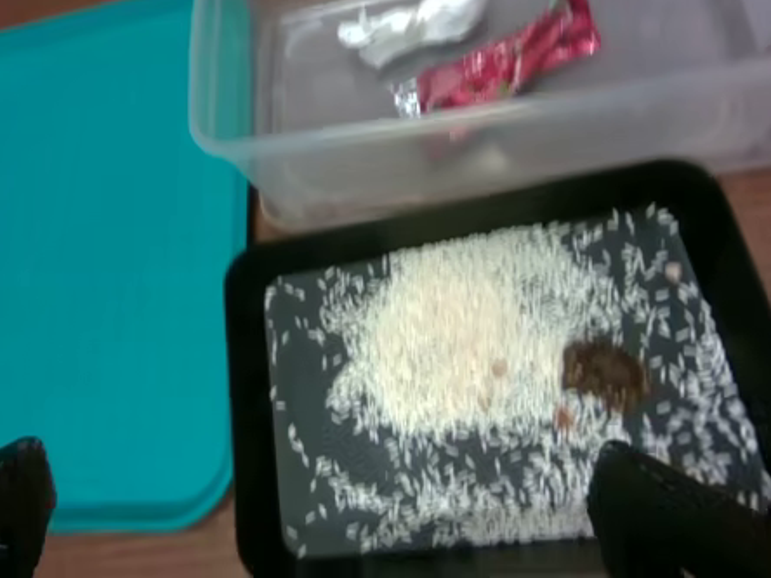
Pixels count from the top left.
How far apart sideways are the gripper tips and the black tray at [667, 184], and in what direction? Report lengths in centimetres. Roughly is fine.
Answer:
19 centimetres to the right
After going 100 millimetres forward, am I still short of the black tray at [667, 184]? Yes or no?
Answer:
Yes
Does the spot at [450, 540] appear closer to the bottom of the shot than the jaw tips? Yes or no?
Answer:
Yes
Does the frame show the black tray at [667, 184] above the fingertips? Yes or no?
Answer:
Yes
